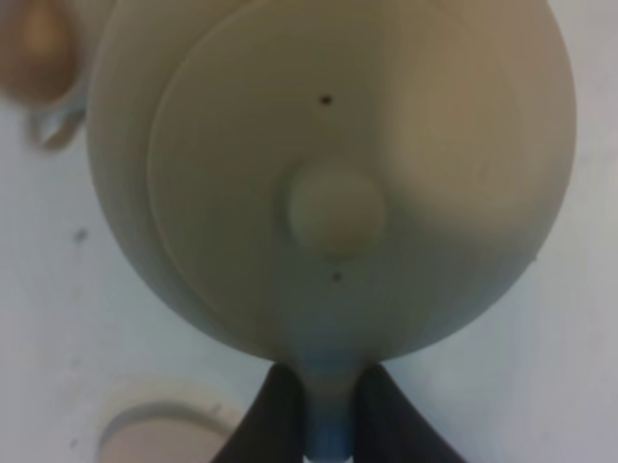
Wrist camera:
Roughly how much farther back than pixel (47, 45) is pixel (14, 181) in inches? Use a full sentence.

From the camera, pixel (14, 181) is more distant than pixel (47, 45) by 2.7 inches.

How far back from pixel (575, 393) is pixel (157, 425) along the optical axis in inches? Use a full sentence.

The depth of pixel (157, 425) minus the depth of pixel (575, 393) comes out to 1.9 inches.

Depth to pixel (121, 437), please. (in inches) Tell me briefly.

Along the camera's viewing axis, pixel (121, 437) is 13.2 inches out.

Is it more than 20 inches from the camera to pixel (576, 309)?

No

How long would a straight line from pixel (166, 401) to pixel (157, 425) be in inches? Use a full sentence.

Pixel (157, 425) lies at a distance from pixel (166, 401) of about 0.6 inches.

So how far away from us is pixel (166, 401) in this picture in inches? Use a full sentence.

The distance between the camera and pixel (166, 401) comes out to 12.6 inches.

